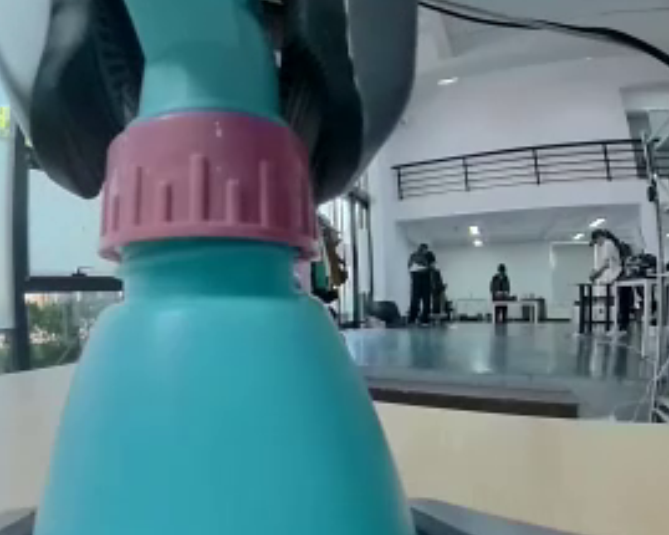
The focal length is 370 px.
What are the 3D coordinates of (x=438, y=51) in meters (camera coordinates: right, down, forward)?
(0.869, -1.670, 2.883)

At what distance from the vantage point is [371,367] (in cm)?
337.7

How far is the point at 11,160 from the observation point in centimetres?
182.8

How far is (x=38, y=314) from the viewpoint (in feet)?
6.329

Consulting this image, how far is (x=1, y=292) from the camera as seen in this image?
5.624 feet

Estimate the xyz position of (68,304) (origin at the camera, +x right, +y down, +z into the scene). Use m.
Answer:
(-1.824, 0.219, 2.154)

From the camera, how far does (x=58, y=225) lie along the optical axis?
6.949ft

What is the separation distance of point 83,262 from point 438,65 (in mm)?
3133

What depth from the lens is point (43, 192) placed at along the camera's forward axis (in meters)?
2.022

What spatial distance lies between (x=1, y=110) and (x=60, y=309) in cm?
145.4

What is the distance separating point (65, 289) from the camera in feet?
6.911

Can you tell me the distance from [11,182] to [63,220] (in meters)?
0.445

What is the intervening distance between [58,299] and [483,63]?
12.053ft

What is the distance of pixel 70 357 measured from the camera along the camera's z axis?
2127 mm
